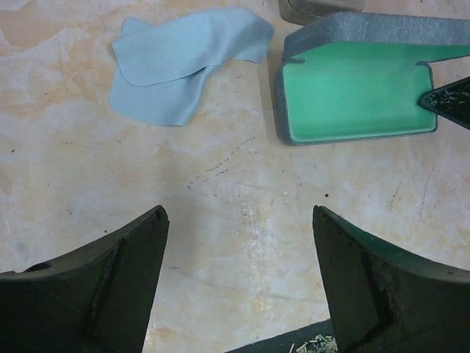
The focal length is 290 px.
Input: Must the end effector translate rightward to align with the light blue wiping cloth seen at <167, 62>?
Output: no
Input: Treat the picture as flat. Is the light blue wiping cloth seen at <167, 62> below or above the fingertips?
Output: above
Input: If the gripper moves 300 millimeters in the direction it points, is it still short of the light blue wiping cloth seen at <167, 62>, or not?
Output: no
